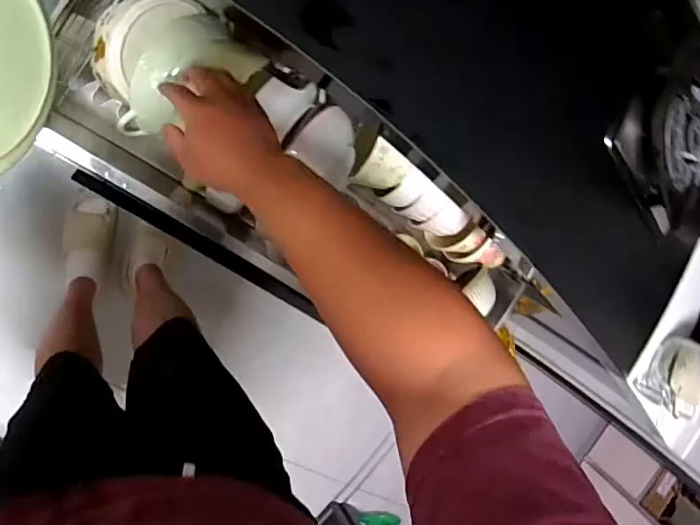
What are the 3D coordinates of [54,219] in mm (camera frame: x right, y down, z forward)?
(-594, -93, 983)

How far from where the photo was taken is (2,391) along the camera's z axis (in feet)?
3.379

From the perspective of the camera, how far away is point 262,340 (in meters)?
1.398

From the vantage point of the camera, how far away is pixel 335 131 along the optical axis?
2.203ft

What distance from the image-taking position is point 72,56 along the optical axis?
1.895 feet

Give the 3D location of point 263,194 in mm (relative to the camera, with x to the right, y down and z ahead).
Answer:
(-64, -51, 406)

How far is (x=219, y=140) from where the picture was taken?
1.406 feet

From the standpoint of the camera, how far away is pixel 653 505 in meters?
1.806

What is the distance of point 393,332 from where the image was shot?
13.31 inches

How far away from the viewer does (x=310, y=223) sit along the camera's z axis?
38.4cm

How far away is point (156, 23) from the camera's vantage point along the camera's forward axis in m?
0.534
